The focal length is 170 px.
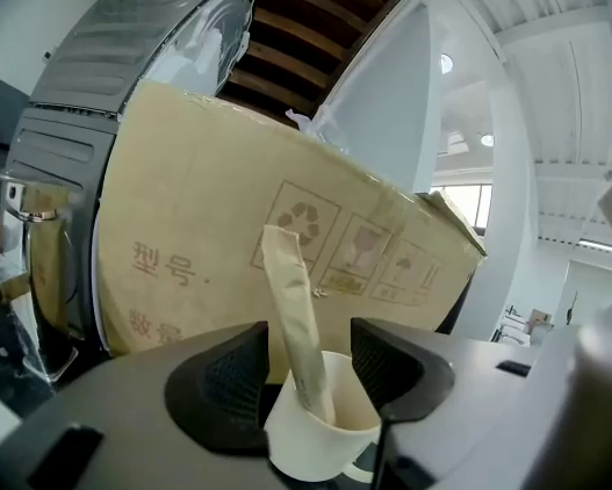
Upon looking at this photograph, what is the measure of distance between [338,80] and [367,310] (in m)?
1.695

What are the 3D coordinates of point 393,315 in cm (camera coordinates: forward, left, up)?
(19.9, -10.8, -8.8)

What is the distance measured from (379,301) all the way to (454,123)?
3.760 metres

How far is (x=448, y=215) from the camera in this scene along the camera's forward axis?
16.8 cm

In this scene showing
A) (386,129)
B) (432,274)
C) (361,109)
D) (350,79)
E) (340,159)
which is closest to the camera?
(340,159)

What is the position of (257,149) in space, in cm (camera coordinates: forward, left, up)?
(11.1, 3.4, 6.7)

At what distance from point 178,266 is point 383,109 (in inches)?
39.91

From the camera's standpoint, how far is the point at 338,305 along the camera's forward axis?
0.558ft

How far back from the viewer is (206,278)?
13.2 centimetres

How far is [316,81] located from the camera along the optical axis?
1115mm

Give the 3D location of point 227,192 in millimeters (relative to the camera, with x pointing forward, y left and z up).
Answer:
(116, 57, 38)

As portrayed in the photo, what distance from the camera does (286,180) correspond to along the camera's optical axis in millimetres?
122

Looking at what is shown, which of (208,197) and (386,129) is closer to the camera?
(208,197)

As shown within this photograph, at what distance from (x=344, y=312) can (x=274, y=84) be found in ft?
5.989

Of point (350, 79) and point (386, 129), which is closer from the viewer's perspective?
point (386, 129)

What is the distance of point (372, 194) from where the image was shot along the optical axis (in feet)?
0.456

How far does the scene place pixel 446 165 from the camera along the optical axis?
8.713ft

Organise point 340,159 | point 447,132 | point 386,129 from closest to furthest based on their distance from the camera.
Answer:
point 340,159 → point 386,129 → point 447,132

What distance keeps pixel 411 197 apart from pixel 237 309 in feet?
0.636

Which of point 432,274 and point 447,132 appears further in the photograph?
point 447,132

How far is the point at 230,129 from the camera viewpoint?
0.104 m

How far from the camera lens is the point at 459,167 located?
2435 mm

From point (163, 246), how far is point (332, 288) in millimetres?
150
